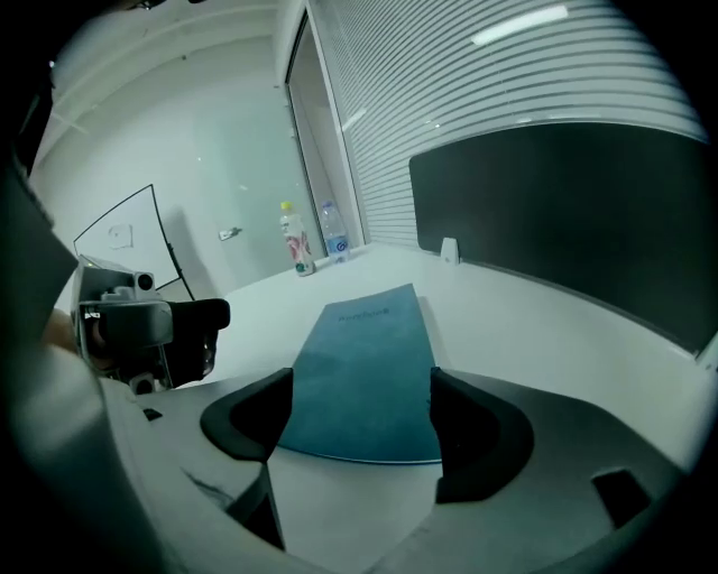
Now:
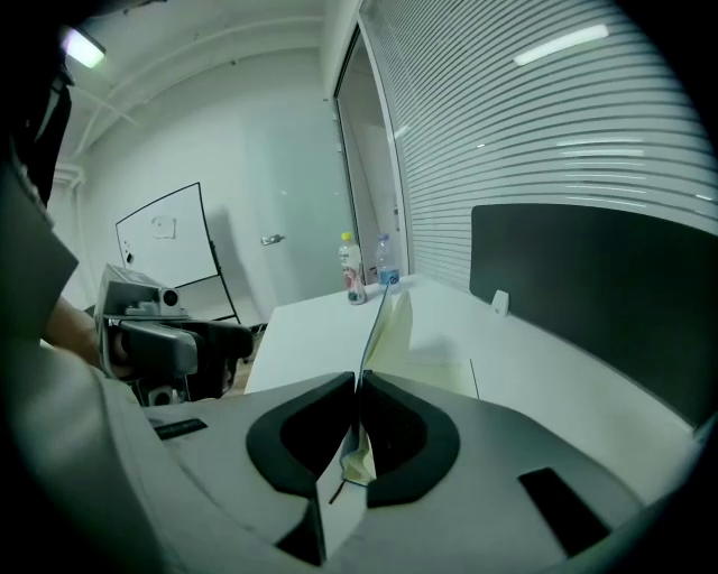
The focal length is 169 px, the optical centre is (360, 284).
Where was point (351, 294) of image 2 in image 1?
[298, 265]
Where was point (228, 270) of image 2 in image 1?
[189, 272]
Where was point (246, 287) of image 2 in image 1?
[209, 287]
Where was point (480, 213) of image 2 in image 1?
[418, 162]
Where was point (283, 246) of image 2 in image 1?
[241, 238]
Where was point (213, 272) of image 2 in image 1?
[174, 276]
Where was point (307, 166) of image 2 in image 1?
[261, 155]
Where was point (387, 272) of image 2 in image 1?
[334, 239]
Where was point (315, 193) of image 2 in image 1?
[271, 181]
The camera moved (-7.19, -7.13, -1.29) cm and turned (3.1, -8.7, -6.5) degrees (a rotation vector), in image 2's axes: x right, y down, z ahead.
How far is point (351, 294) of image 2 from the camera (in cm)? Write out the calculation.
Match in image 1: (298, 265)
Lens distortion: small
With the camera's turn undone = (298, 265) rotated by (-3.1, 8.7, 6.5) degrees = (328, 270)
Parallax in y = 270 - 294 = -24 px
Pixels from centre = 270 - 284 = -14 px
Depth = (focal length * move down - pixels from centre * move ahead) / parallax = (169 * (-7.13) - (-14) * (-1.29)) / (-24) = (-1204.97 - 18.06) / (-24) = -1223.03 / (-24) = 51.0 cm
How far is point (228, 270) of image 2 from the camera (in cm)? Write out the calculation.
Match in image 1: (189, 272)
Lens distortion: too large to triangulate
Depth by eye ≈ 151.9 cm
